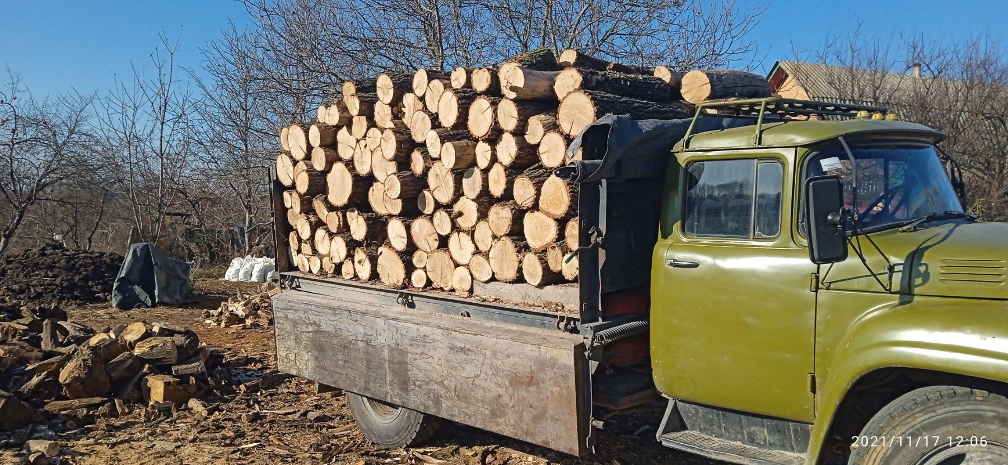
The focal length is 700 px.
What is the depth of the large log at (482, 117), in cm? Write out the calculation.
Opposite edges: (486, 95), (478, 138)
Actual size ≈ 29.3 cm
Size in pixels = √((486 - 478)² + (138 - 95)²) = 44 px
Distance = focal length · actual size / size in pixels = 700 · 29.3 / 44 = 466.1 cm
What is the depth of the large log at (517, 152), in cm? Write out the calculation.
Opposite edges: (495, 150), (536, 150)
Actual size ≈ 26.2 cm
Size in pixels = 536 - 495 = 41 px
Distance = focal length · actual size / size in pixels = 700 · 26.2 / 41 = 447.3 cm
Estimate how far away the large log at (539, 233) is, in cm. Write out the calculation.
Opposite edges: (541, 211), (541, 250)
Actual size ≈ 23.4 cm
Size in pixels = 250 - 211 = 39 px
Distance = focal length · actual size / size in pixels = 700 · 23.4 / 39 = 420.0 cm
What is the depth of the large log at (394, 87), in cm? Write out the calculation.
Opposite edges: (375, 89), (411, 89)
Actual size ≈ 27.3 cm
Size in pixels = 411 - 375 = 36 px
Distance = focal length · actual size / size in pixels = 700 · 27.3 / 36 = 530.8 cm
